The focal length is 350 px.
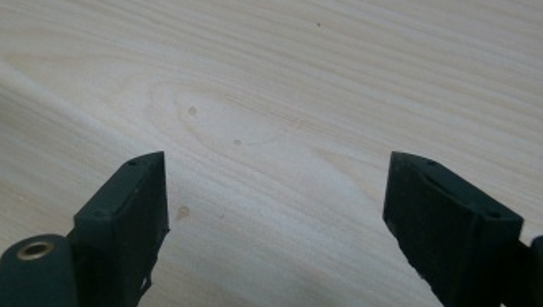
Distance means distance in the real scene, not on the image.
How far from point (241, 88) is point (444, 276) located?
0.121 m

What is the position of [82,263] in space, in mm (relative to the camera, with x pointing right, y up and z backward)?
(-36, -21, -65)

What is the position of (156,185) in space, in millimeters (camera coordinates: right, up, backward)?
(-29, -8, -87)

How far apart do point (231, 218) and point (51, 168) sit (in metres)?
0.075

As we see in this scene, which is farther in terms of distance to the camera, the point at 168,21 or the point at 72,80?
the point at 168,21

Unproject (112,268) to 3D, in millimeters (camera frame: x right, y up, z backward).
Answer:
(-30, -22, -66)

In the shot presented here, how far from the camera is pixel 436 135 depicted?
0.565 ft

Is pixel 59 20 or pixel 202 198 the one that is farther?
pixel 59 20

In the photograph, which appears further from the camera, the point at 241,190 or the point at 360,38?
the point at 360,38

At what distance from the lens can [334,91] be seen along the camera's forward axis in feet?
0.586

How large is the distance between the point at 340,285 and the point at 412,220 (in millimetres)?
49

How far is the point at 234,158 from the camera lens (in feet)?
0.491

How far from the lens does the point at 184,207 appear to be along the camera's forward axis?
0.135m

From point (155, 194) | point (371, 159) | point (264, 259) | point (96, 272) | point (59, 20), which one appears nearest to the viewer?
point (96, 272)

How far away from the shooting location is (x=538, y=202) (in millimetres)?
159

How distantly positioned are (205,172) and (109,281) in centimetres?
7.9

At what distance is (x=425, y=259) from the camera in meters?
0.085

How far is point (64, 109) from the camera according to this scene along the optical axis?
15.1cm

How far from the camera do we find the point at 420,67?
197 mm

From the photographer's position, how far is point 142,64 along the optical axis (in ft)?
0.564

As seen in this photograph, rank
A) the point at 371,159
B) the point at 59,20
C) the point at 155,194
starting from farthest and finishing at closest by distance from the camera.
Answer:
the point at 59,20, the point at 371,159, the point at 155,194

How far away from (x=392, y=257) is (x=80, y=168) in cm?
12.7

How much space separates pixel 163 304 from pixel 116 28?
0.144 m
